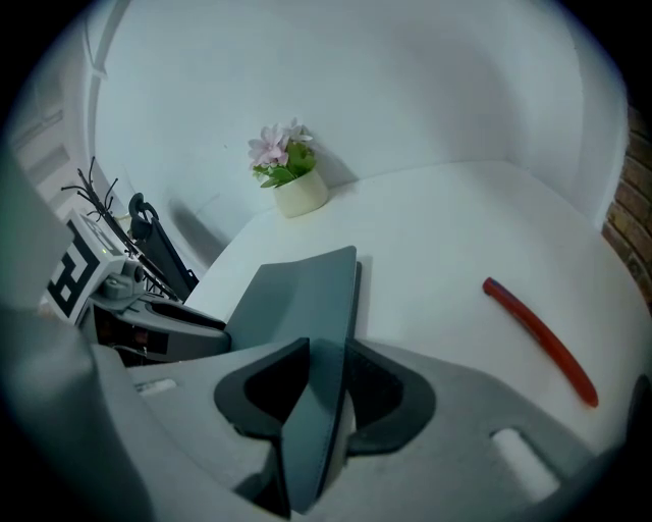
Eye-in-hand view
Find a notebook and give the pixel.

(303, 306)

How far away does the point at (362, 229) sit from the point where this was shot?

223 millimeters

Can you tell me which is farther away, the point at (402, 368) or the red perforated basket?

This image doesn't seem to have a red perforated basket in it.

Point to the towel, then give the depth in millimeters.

I can't spot any towel.

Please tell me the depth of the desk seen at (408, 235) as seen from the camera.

180 millimeters

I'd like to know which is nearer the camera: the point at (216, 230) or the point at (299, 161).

the point at (299, 161)

